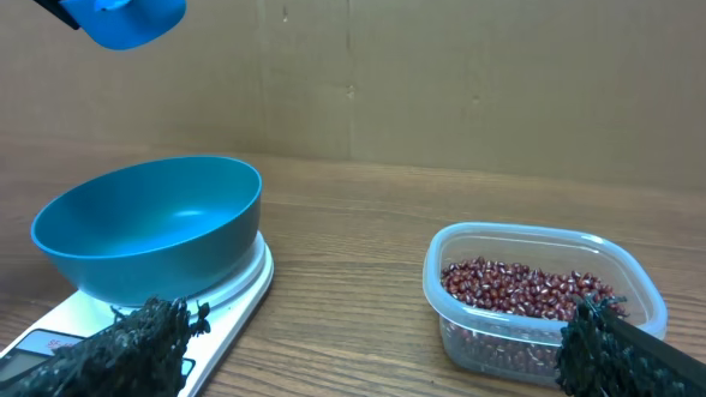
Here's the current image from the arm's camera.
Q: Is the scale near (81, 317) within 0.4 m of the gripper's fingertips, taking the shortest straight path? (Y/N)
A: Y
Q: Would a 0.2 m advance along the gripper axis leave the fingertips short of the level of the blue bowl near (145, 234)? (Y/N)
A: Y
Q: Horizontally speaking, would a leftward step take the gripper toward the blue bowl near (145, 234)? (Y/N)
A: Y
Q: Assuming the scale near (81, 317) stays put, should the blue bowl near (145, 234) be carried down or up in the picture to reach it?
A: down
